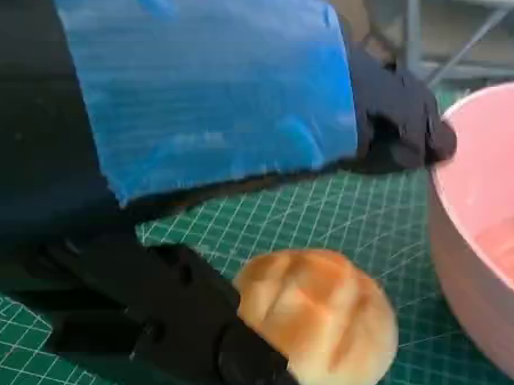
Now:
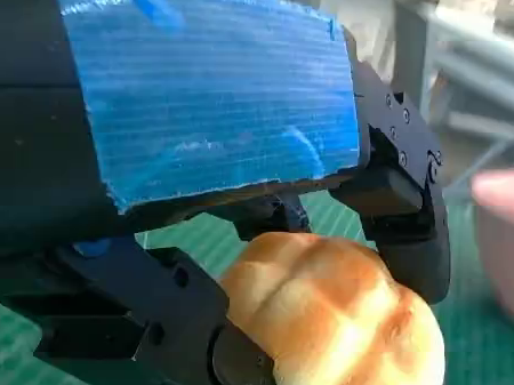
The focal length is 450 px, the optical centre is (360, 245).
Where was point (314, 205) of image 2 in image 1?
hidden
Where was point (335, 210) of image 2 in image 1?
hidden
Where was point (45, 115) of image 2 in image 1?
on the gripper
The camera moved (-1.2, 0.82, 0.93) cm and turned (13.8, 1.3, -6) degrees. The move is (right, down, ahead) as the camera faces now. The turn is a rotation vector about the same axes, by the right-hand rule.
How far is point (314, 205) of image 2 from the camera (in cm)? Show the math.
In image 1: hidden, so can't triangulate
Estimated depth ≈ 36.4 cm
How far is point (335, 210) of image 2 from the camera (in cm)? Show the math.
In image 1: hidden, so can't triangulate
Estimated depth ≈ 36.6 cm
